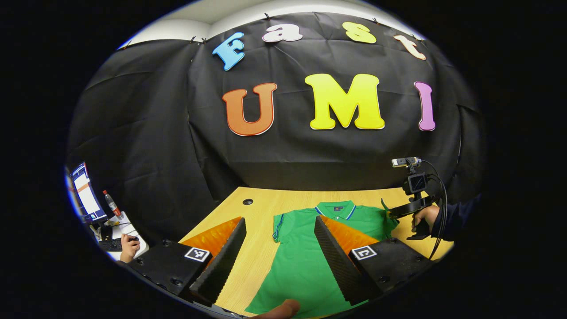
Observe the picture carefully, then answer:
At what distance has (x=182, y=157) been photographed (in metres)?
0.67

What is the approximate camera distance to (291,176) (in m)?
0.69

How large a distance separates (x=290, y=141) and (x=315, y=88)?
0.970 feet

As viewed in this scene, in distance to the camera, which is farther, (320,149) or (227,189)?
(227,189)

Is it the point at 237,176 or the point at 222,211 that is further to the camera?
the point at 237,176

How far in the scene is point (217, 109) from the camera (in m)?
0.68

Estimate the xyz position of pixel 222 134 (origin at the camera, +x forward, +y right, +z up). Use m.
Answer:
(0.705, -0.327, 0.178)

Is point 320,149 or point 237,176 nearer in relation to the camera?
point 320,149

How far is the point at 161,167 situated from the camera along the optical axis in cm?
55.6

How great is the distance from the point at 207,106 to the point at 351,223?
3.067ft

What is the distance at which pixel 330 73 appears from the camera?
48.6 cm

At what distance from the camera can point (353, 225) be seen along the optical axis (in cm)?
41.9

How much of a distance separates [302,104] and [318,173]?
1.196 ft

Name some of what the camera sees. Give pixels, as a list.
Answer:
- bottle (112,204)
- monitor (87,195)
- side table (122,230)
- person (281,310)

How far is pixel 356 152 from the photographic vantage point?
0.57 m

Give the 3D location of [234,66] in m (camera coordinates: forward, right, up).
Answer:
(0.582, -0.267, 0.613)

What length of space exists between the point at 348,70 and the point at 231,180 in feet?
3.00

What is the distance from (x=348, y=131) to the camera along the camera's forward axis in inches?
21.61
